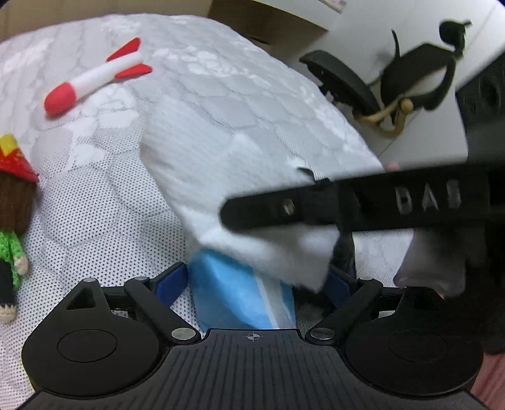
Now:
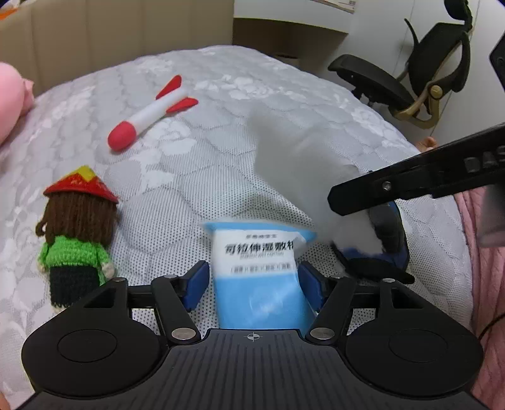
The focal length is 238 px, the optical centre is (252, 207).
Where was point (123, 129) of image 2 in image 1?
[62, 91]
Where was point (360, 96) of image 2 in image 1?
[325, 93]
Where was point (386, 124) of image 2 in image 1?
[349, 127]
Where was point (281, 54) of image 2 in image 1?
[254, 37]
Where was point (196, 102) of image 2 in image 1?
[150, 70]
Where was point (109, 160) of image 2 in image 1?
[43, 126]
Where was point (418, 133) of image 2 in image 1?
[378, 142]
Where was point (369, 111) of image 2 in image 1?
[334, 111]
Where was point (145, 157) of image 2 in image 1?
[79, 127]
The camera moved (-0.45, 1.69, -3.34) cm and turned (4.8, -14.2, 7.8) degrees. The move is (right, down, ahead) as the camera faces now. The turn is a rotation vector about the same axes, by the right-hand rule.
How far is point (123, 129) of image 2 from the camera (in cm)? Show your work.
In image 1: (62, 91)
Lens distortion: too large to triangulate
Depth ≈ 25.4 cm
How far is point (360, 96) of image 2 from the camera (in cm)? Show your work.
In image 1: (325, 93)
Lens distortion: too large to triangulate
Depth ≈ 94.7 cm
